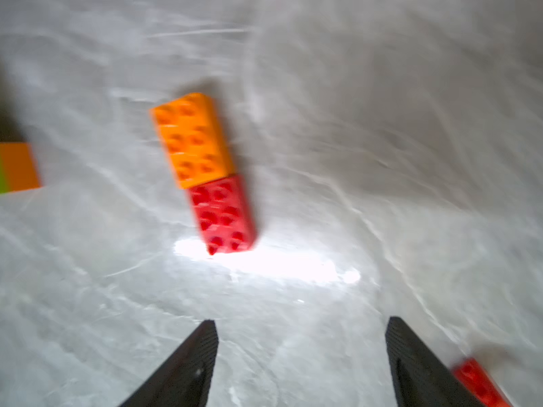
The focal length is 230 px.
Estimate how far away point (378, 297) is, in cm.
17.3
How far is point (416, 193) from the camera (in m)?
0.15
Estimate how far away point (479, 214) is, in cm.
15.2
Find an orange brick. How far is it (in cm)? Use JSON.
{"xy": [190, 133], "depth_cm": 13.8}
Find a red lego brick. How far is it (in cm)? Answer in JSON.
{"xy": [222, 211], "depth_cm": 14.9}
